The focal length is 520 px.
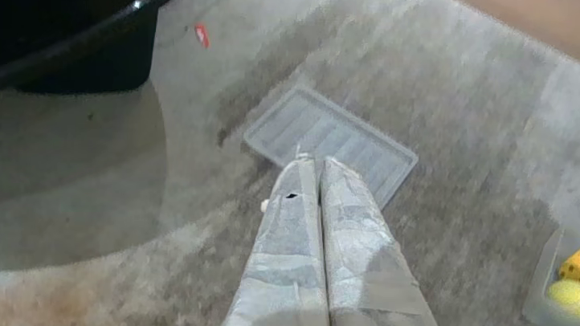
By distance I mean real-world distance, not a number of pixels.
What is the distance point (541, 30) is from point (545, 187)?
1.596 ft

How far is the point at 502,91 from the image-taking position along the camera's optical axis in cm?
110.8

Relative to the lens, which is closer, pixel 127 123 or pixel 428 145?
pixel 127 123

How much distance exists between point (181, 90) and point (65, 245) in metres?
0.361

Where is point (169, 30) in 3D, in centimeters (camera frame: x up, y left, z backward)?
(26.2, 24.3, -104.8)

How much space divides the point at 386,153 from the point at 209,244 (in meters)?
0.367

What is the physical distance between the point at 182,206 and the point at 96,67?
0.930 ft

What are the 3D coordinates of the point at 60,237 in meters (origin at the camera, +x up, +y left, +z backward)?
(-0.111, 0.341, -0.749)

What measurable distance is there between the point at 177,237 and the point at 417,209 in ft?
1.316

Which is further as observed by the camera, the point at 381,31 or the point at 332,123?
the point at 381,31

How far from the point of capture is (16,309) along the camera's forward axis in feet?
2.216

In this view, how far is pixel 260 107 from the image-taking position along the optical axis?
3.178 ft

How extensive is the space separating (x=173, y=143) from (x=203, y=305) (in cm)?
29.7

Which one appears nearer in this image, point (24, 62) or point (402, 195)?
point (24, 62)

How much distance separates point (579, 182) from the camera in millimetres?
986

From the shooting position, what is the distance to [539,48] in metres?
1.217

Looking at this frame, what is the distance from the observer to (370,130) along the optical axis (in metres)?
0.967

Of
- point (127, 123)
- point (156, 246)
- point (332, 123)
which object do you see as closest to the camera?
point (156, 246)

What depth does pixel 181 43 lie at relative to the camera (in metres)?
1.037

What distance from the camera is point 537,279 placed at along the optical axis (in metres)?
0.820

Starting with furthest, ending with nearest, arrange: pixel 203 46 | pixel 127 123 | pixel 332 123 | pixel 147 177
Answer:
pixel 203 46, pixel 332 123, pixel 127 123, pixel 147 177

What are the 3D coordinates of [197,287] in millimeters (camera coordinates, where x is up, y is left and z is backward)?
(-181, 136, -738)

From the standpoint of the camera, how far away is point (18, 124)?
85.7 cm
